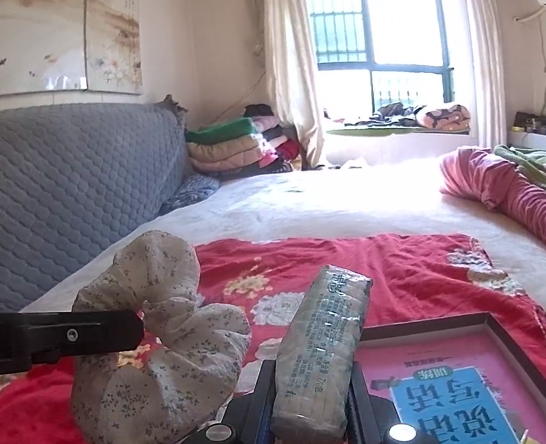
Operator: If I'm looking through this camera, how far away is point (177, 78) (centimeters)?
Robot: Point (177, 78) sits about 244.5 cm away.
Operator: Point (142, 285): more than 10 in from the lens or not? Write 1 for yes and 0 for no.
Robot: 0
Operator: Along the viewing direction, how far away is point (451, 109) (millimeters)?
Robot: Maybe 2697 mm.
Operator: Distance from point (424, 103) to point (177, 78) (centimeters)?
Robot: Close to 268.2 cm.
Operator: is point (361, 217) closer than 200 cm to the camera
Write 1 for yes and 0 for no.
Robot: 1
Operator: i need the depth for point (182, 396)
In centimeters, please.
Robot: Point (182, 396) sits about 10.9 cm away.
